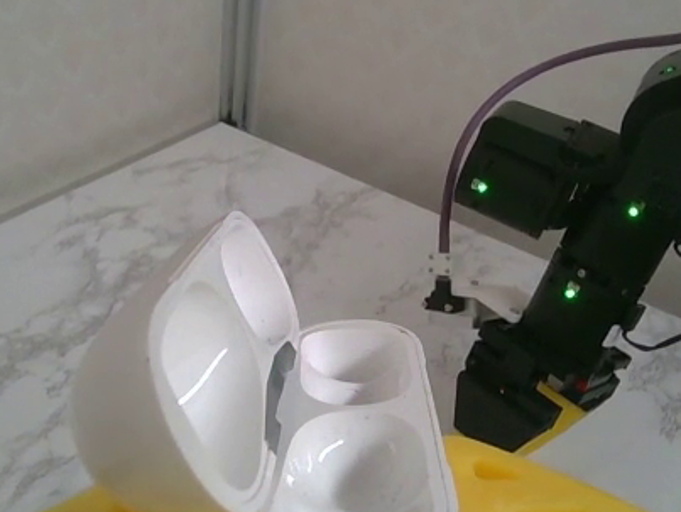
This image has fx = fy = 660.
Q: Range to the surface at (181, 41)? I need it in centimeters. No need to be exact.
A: 80
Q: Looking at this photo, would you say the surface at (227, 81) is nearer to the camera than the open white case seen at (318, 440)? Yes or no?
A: no
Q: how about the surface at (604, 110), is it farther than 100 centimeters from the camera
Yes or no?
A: no
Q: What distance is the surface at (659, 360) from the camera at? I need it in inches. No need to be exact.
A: 24
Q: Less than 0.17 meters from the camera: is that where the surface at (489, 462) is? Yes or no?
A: yes
